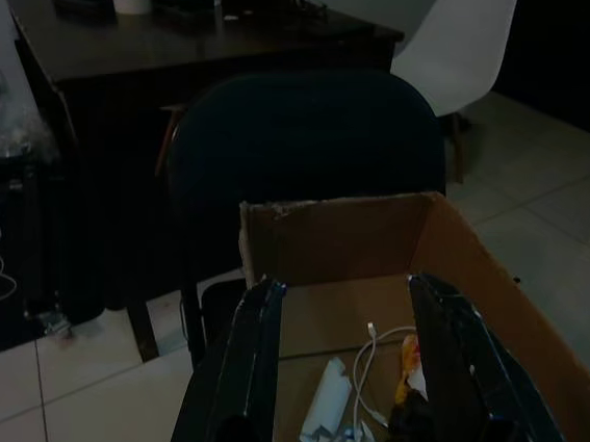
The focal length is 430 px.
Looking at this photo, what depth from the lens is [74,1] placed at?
94.5 centimetres

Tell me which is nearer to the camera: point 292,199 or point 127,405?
point 292,199

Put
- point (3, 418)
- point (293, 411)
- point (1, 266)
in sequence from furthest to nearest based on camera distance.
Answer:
1. point (1, 266)
2. point (3, 418)
3. point (293, 411)

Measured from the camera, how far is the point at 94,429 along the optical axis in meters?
0.865

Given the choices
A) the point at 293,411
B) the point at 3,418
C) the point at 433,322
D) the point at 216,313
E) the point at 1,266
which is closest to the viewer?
the point at 433,322

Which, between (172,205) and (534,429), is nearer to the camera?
(534,429)

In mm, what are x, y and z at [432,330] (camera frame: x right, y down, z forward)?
(30, 24, 92)

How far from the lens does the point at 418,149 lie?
641 mm

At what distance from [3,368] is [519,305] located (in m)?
1.062

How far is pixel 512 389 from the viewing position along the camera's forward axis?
6.8cm

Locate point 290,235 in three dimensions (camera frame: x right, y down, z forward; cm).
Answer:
(-0.6, 2.2, 62.1)

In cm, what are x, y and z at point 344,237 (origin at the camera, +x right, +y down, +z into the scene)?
(7.7, 2.6, 64.8)

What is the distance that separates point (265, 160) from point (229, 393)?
525 mm

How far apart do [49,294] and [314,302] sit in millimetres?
685

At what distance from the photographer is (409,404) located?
504mm

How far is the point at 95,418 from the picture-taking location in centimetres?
88.1

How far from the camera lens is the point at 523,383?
0.070 m

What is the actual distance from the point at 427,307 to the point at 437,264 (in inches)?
22.88

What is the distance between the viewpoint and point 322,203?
23.71 inches

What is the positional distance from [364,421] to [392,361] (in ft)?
0.330

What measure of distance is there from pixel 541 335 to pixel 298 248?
33.6cm

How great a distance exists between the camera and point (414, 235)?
26.80 inches

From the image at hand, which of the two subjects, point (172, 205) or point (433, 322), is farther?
point (172, 205)
